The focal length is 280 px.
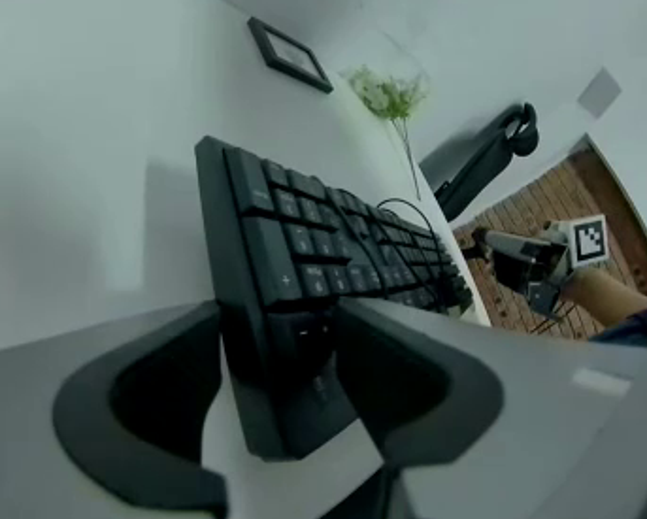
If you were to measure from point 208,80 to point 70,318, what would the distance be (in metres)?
0.25

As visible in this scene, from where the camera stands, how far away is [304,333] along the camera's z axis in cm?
11.0

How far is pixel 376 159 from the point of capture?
488 mm

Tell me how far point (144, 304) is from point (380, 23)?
2.055 feet

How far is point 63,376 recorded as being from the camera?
48 millimetres

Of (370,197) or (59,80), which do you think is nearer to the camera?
(59,80)

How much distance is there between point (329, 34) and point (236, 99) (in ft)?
1.11

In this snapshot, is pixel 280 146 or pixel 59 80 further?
pixel 280 146

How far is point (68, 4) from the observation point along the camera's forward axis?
122 millimetres

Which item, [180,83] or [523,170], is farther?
[523,170]

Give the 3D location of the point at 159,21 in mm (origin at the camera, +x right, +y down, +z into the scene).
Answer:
(-177, -248, 202)

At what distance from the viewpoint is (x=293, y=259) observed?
116 mm

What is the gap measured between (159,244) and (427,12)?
669 millimetres

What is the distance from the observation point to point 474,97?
2.654 ft

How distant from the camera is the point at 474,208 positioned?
5.416ft

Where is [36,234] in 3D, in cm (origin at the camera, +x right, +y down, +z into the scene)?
(-14.6, -0.1, 10.7)

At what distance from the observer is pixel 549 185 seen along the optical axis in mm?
1455

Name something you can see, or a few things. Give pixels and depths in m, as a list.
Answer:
- keyboard (325, 236): 0.131 m
